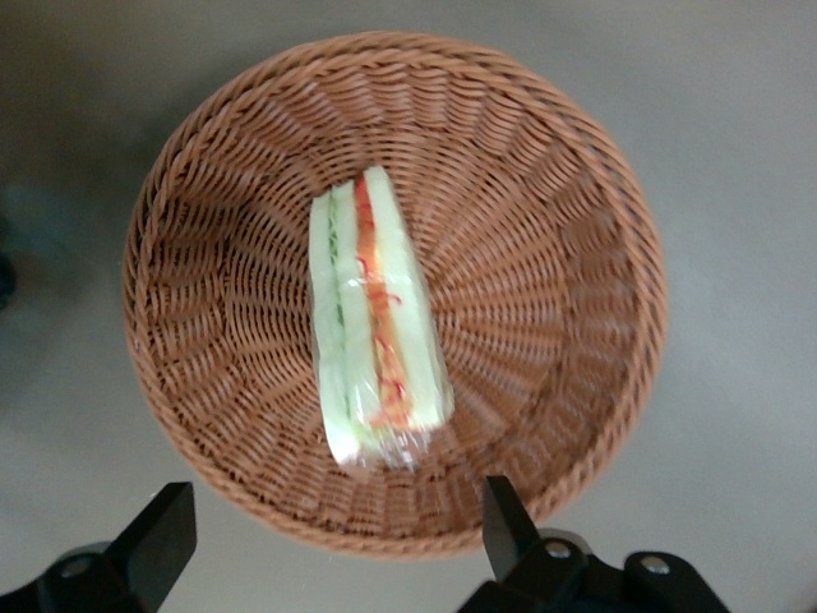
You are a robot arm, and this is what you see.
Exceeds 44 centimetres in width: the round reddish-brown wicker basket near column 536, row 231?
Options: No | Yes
No
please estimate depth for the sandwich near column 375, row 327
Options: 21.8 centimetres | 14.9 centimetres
21.8 centimetres
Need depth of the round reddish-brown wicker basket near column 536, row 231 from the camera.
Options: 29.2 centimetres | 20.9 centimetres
29.2 centimetres
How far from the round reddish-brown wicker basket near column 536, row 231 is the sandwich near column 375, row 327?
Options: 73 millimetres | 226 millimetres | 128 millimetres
128 millimetres
